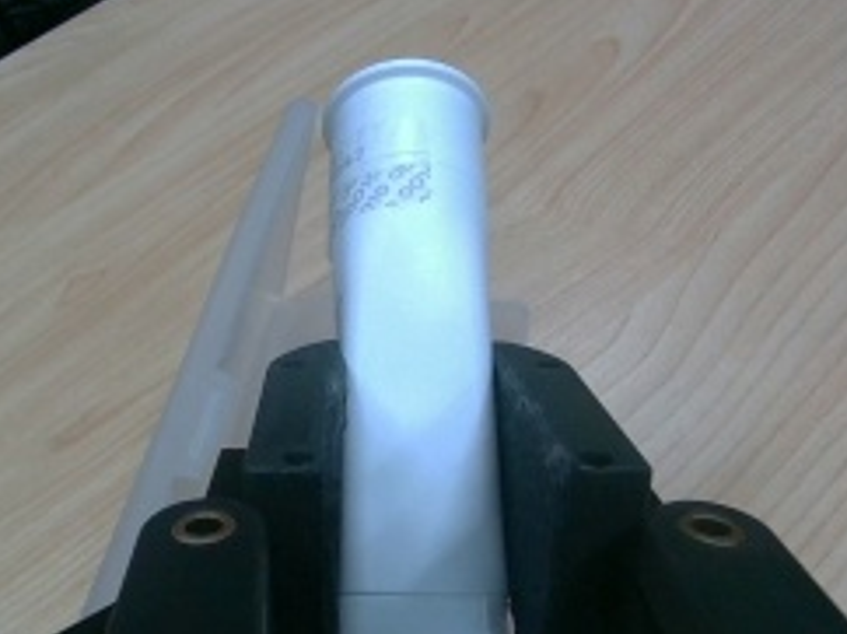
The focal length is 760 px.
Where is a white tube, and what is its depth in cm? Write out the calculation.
Pixel: (407, 369)
Edge pixels: (347, 384), (491, 382)
Apparent span = sqrt((491 - 347)^2 + (384 - 382)^2) = 144 px
Physical span: about 1.9 cm
Distance = focal length * physical span / apparent span = 760 * 1.9 / 144 = 10.0 cm
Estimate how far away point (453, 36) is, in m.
0.319
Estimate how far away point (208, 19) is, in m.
0.368
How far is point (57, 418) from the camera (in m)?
0.238
